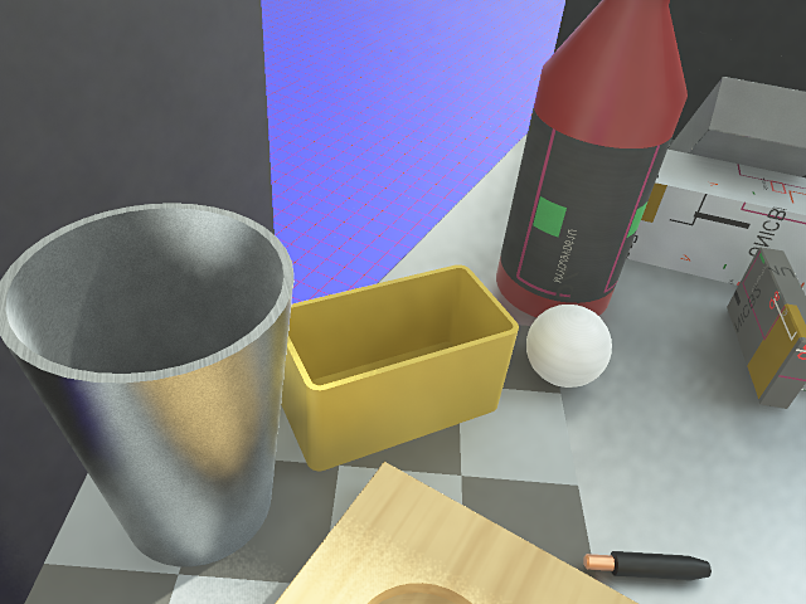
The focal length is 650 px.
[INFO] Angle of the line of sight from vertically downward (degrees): 50°
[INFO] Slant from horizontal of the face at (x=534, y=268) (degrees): 90°
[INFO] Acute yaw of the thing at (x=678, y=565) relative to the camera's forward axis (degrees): 87°
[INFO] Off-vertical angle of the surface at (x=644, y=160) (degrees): 0°
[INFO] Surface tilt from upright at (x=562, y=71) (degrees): 30°
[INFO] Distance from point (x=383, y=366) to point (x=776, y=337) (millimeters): 191 millimetres
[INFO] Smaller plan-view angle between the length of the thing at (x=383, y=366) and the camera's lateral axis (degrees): 26°
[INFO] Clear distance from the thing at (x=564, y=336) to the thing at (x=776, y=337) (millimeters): 79 millimetres
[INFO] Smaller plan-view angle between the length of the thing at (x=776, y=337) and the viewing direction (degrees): 5°
